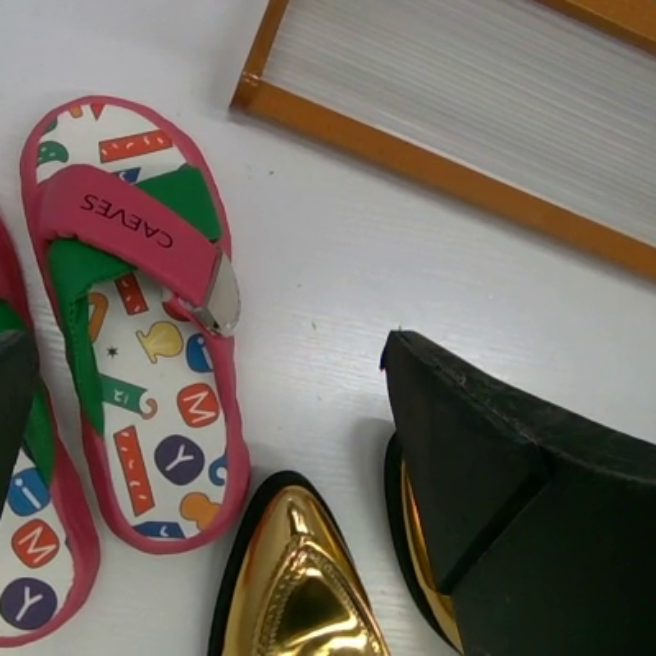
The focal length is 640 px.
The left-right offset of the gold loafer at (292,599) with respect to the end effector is 4 cm right.
